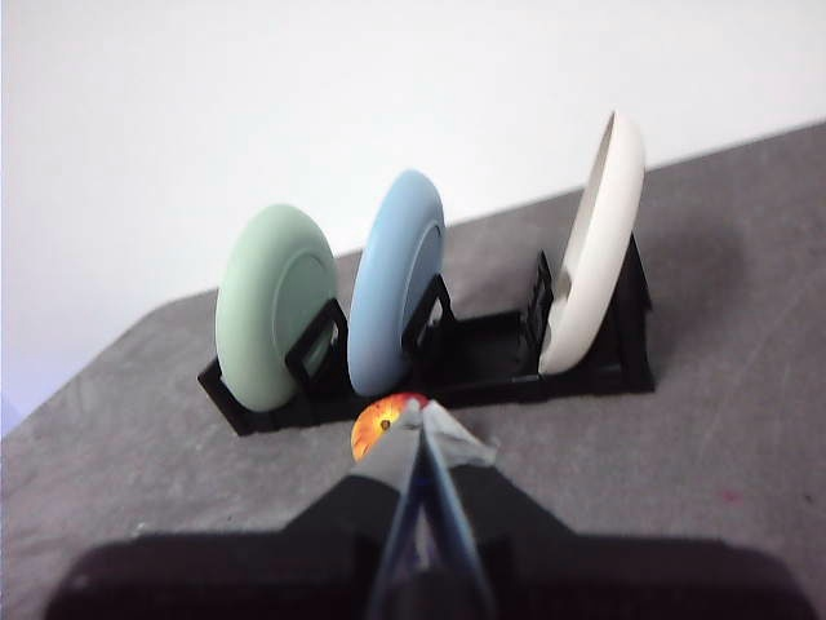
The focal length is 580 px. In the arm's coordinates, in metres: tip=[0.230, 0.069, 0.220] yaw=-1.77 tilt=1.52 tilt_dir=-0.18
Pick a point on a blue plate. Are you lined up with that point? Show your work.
Blue plate: at (400, 264)
Where the gripper would land if lowered vertically: below the picture
Offset right in the picture ≈ -0.036 m
Offset up in the picture ≈ 0.286 m
Picture right, in the arm's axes = (cos(yaw), sin(yaw)) = (cos(-1.77), sin(-1.77)) = (-0.198, -0.980)
Picture up, in the arm's axes = (-sin(yaw), cos(yaw)) = (0.980, -0.198)
Move = offset right × picture right + offset up × picture up = -0.036 × (-0.198, -0.980) + 0.286 × (0.980, -0.198) = (0.287, -0.021) m
Target = tip + move = (0.230, 0.069) + (0.287, -0.021) = (0.517, 0.048) m
Length of the move = √(0.287² + (-0.021)²) = 0.288 m
Lined up (within 0.02 m)? 0.288 ≥ 0.02, so no
